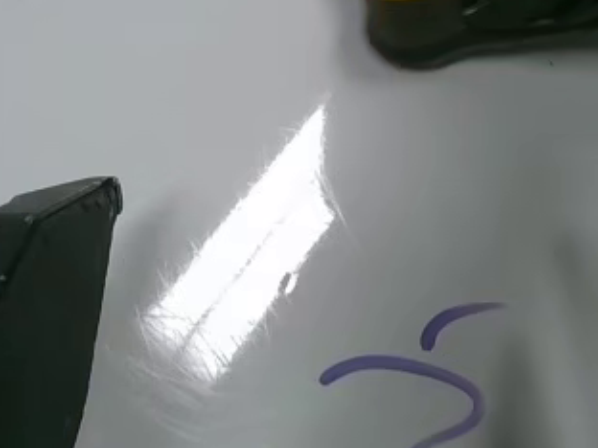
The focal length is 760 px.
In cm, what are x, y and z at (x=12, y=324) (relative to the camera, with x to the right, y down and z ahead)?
(-2.6, 0.9, 7.0)

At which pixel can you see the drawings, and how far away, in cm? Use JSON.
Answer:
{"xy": [478, 404], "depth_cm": 12.7}

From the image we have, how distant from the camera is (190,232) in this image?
0.131 meters

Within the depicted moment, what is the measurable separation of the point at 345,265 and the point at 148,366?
1.46 inches

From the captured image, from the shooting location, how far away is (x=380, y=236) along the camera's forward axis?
136 mm

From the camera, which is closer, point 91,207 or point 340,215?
point 91,207

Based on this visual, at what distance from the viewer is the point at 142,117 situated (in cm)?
13.9

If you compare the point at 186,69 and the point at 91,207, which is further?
the point at 186,69

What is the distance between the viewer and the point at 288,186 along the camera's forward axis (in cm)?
13.8

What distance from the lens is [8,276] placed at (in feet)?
0.231

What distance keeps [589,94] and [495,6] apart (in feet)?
0.118

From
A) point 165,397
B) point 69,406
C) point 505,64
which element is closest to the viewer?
point 69,406

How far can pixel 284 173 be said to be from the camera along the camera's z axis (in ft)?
0.456

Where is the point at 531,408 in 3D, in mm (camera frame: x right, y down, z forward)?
(38, 30, 128)

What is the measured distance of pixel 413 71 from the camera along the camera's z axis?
15.3 centimetres

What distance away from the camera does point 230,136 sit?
5.52 inches
